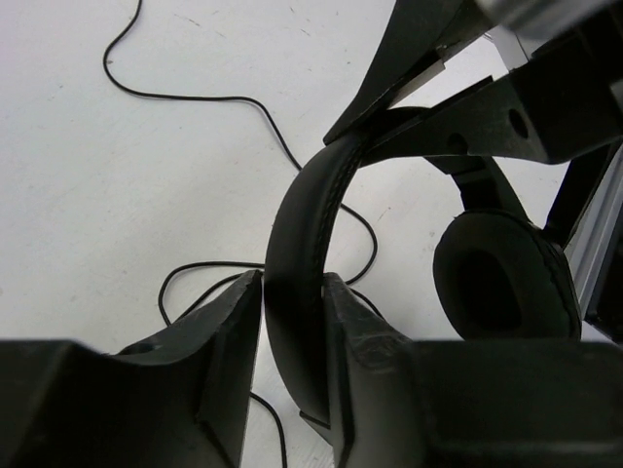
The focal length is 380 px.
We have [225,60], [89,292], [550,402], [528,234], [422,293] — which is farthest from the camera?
[225,60]

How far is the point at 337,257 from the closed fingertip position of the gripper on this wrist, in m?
0.199

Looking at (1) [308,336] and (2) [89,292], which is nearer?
(1) [308,336]

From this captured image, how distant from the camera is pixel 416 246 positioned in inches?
14.34

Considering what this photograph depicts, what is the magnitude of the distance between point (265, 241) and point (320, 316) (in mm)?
215

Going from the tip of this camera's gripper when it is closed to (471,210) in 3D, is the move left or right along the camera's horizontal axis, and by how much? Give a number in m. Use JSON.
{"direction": "right", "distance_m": 0.097}

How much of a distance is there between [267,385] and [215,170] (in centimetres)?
20.0

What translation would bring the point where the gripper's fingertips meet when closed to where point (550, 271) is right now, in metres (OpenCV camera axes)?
(0.122, -0.001, 0.030)

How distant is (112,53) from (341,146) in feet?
1.225

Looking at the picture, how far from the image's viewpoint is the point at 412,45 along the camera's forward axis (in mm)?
110

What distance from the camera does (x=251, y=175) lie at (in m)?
0.369

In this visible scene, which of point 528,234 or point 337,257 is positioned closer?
point 528,234

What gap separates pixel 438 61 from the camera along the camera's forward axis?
0.396 feet

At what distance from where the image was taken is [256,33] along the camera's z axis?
45.6 centimetres

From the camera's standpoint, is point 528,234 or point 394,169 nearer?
point 528,234

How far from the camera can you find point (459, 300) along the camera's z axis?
0.736 feet

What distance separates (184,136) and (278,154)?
9.4cm

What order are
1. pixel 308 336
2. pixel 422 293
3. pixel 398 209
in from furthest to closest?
pixel 398 209 → pixel 422 293 → pixel 308 336

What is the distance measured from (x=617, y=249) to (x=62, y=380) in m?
0.507

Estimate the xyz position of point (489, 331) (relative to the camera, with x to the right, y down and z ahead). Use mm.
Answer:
(104, 53, 214)

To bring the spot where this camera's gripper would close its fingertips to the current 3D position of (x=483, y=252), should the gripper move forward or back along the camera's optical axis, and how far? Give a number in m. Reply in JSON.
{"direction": "forward", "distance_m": 0.053}

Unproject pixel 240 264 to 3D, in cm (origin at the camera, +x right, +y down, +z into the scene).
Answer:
(-5.4, 2.3, 32.8)

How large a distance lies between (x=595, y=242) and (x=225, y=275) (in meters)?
0.387

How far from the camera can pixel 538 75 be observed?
0.081 m

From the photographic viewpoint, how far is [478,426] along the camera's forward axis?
0.098 ft

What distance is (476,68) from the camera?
0.496 meters

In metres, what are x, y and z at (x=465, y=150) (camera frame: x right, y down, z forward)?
(0.049, -0.026, 0.114)
